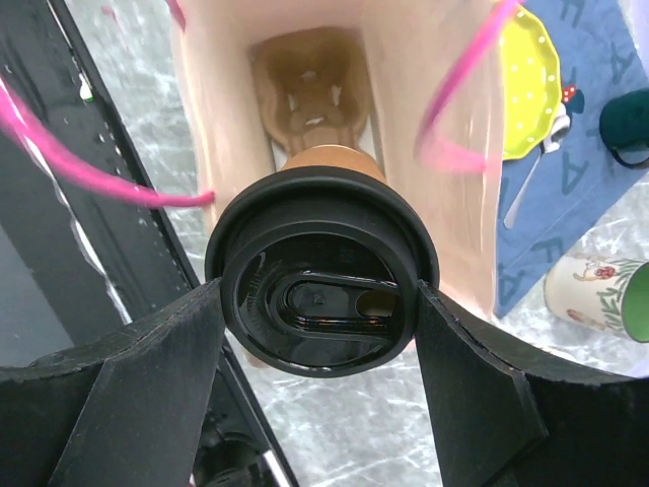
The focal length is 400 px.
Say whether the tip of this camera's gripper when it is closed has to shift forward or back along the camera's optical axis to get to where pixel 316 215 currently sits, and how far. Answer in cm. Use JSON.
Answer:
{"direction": "back", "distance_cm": 2.3}

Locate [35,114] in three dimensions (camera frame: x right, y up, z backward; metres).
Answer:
(-0.264, 0.113, -0.351)

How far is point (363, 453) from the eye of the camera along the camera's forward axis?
1.609ft

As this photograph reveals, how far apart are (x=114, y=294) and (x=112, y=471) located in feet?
1.143

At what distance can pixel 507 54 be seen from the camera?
50.0 centimetres

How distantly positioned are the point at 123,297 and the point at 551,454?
1.321 ft

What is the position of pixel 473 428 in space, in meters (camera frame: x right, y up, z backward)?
(0.030, -0.040, -0.084)

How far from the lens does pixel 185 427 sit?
0.108 meters

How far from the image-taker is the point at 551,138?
20.86 inches

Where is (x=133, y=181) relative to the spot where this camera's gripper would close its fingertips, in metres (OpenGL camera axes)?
(-0.187, 0.077, -0.234)

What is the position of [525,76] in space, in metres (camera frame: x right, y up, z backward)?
(0.251, 0.214, -0.512)

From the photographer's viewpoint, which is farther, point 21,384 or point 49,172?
point 49,172

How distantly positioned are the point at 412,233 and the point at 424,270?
0.016 meters

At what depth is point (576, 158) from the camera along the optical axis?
55.8 cm

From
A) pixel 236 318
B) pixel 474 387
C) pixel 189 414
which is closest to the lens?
pixel 474 387

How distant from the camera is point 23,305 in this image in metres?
0.358

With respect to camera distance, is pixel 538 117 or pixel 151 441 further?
pixel 538 117

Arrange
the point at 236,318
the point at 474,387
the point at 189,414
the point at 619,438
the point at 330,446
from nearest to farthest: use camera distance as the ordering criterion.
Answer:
1. the point at 619,438
2. the point at 474,387
3. the point at 189,414
4. the point at 236,318
5. the point at 330,446

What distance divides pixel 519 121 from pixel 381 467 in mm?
477

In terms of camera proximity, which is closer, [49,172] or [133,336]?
[133,336]

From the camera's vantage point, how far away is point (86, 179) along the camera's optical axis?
0.368 meters

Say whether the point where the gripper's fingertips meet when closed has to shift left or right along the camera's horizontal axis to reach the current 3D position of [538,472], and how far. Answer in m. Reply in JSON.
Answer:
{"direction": "right", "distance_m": 0.038}

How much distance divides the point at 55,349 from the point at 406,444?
0.414 metres

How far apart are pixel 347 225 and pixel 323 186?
1.7cm

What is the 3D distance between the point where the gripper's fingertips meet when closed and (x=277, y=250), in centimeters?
2.6

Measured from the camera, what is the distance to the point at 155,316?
106 mm

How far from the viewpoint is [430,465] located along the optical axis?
525 mm
